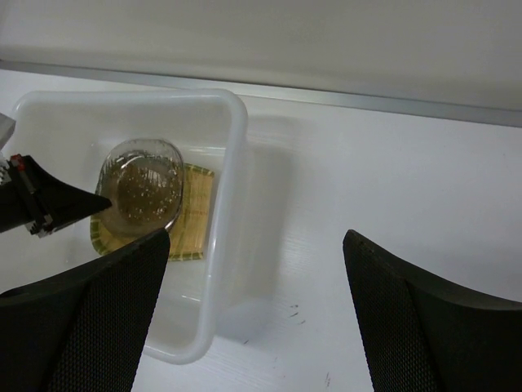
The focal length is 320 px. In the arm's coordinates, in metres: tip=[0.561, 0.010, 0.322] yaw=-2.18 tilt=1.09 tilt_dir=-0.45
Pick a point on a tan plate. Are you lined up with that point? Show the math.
Tan plate: at (196, 208)
Going straight down, the gripper lands at: (330, 249)
Gap right in the picture ≈ -0.191 m
Gap up in the picture ≈ 0.059 m
Picture right, in the arm's axes = (cos(yaw), sin(yaw)) = (cos(-2.18), sin(-2.18)) = (-0.572, -0.820)
Picture up, in the arm's axes = (-sin(yaw), cos(yaw)) = (0.820, -0.572)
Move = gap right × picture right + gap up × picture up = -0.191 × (-0.572, -0.820) + 0.059 × (0.820, -0.572) = (0.158, 0.123) m
New position = tip + move = (0.561, 0.010) + (0.158, 0.123) = (0.719, 0.133) m
Length of the move = √(0.158² + 0.123²) = 0.200 m
Lined up (within 0.02 m)? 0.200 ≥ 0.02, so no
